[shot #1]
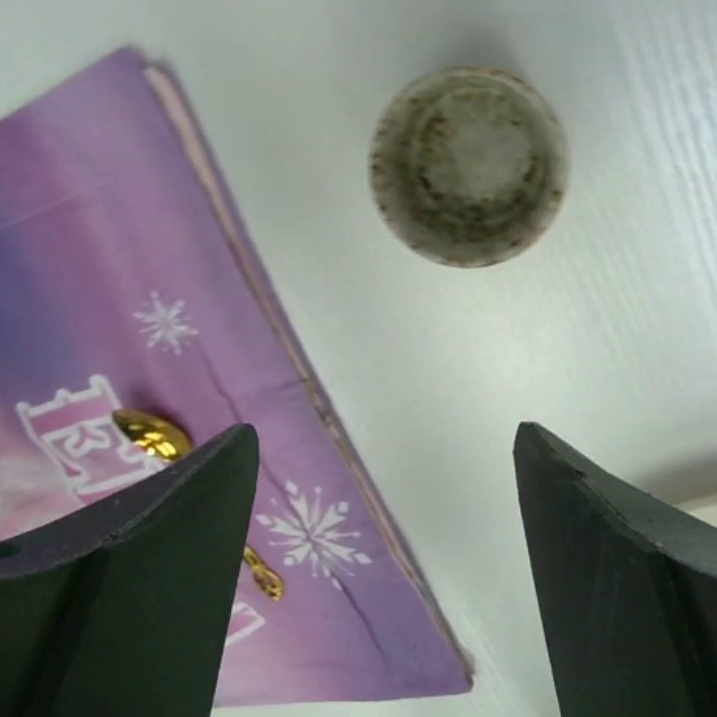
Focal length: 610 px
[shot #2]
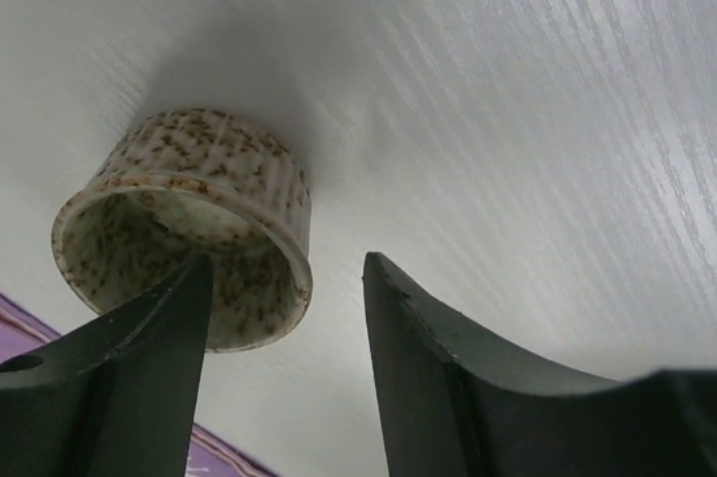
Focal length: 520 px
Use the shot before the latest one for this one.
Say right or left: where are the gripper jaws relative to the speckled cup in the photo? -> left
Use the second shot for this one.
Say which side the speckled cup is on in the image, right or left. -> left
